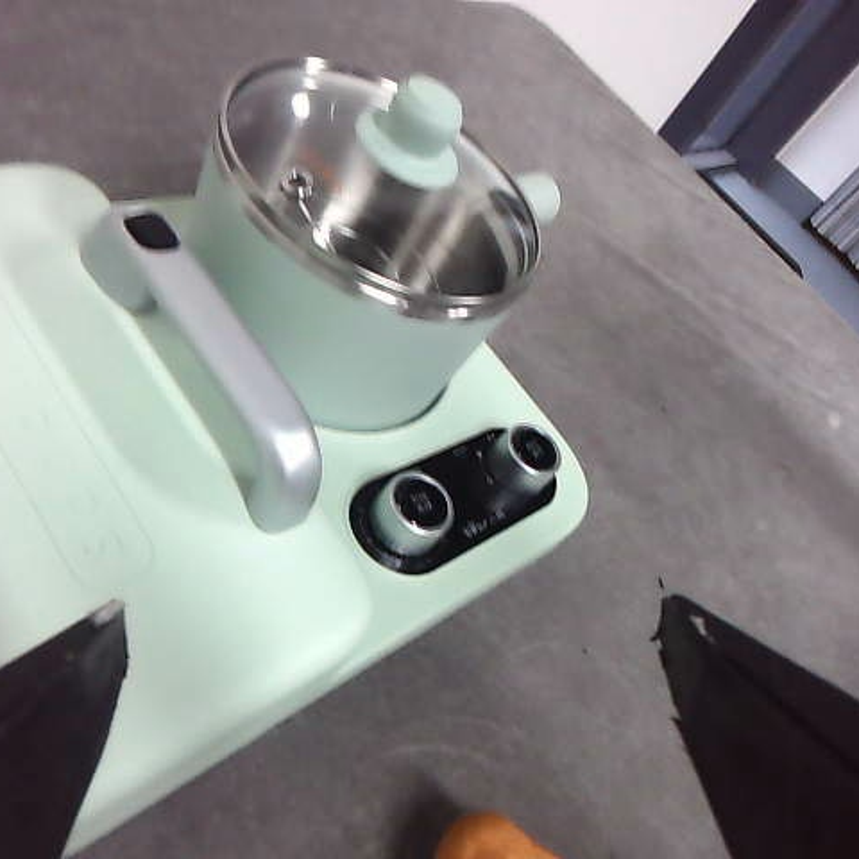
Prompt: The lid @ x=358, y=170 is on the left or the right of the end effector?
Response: Left

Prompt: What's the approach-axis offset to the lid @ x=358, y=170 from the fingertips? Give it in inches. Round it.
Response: Approximately 11 inches

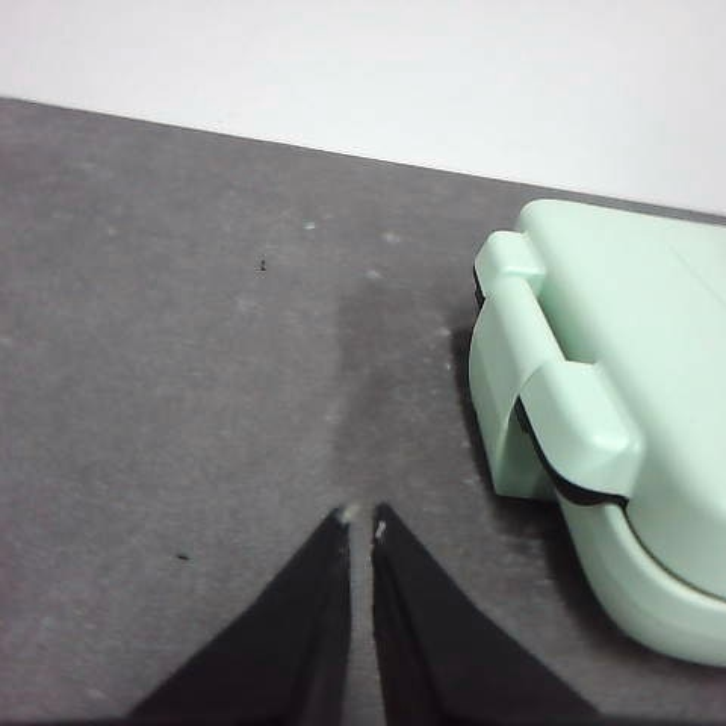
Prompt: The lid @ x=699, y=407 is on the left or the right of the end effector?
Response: Right

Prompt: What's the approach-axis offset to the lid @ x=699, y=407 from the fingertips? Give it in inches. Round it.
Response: Approximately 4 inches

